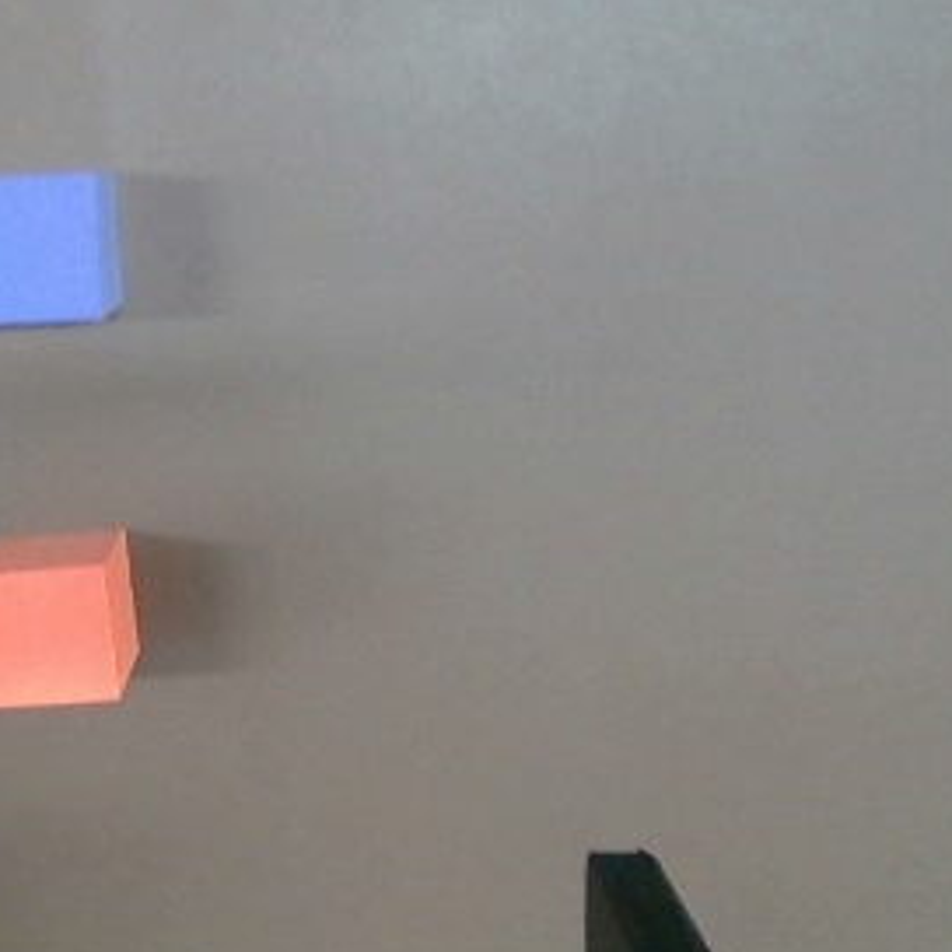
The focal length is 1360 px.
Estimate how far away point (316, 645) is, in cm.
63.9
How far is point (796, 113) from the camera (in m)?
0.58
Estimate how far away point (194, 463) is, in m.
0.62
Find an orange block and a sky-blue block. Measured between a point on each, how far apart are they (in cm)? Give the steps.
Orange block: pixel (47, 600), depth ≈ 57.5 cm
Sky-blue block: pixel (33, 232), depth ≈ 54.5 cm
Gap across the image ≈ 15.2 cm
Depth gap = 57.5 - 54.5 = 3.0 cm
Straight-line distance = sqrt(gap across the image^2 + depth gap^2) = sqrt(15.2^2 + 3.0^2) = 15.5 cm
